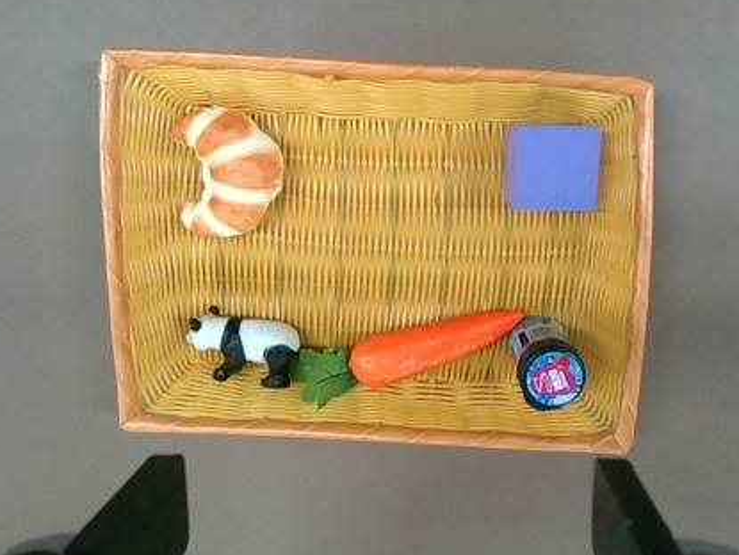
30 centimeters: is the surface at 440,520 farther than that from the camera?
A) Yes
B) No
A
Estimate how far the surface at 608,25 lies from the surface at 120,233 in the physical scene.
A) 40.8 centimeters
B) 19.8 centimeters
A
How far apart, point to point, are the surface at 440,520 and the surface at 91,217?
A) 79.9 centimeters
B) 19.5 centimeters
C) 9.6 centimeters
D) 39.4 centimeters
D
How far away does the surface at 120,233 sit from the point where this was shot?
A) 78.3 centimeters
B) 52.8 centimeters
B
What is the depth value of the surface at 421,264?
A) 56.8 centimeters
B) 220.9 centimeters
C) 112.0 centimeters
A
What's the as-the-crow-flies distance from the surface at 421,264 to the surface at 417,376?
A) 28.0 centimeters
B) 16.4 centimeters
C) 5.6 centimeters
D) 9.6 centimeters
D
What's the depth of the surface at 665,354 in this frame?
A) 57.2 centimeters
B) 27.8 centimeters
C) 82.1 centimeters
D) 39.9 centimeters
A
